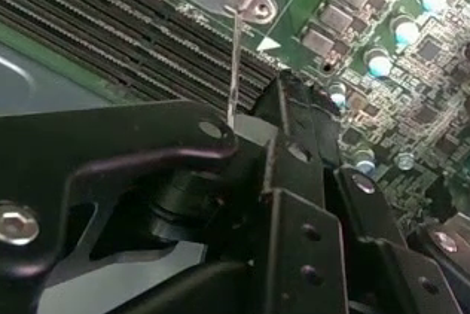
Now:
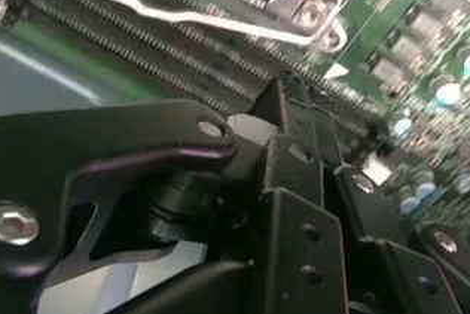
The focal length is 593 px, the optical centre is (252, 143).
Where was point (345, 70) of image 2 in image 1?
[278, 43]
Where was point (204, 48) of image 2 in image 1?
[134, 20]
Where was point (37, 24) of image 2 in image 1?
out of view
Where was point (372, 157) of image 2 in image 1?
hidden
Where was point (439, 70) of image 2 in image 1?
[373, 42]
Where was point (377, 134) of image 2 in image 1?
hidden
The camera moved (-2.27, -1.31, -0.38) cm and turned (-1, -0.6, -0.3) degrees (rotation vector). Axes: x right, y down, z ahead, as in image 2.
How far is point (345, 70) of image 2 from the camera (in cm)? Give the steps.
In image 1: (278, 43)
Lens distortion: small
Without the rotation = (278, 43) rotated by (1, 0.6, 0.3) degrees = (285, 32)
Disparity in x = 285 − 345 = -60 px
Pixels from centre = 285 − 252 = 33 px
Depth = (focal length × move right − pixels from centre × move ahead) ÷ disparity = (593 × (-2.27) − 33 × (-0.38)) ÷ (-60) = (-1346.11 − (-12.54)) ÷ (-60) = -1333.57 ÷ (-60) = 22.2 cm
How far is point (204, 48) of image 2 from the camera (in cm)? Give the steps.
In image 1: (134, 20)
Lens distortion: small
Without the rotation = (134, 20) rotated by (1, 0.6, 0.3) degrees = (141, 9)
Disparity in x = 141 − 204 = -63 px
Pixels from centre = 141 − 252 = -111 px
Depth = (focal length × move right − pixels from centre × move ahead) ÷ disparity = (593 × (-2.27) − (-111) × (-0.38)) ÷ (-63) = (-1346.11 − 42.18) ÷ (-63) = -1388.29 ÷ (-63) = 22.0 cm
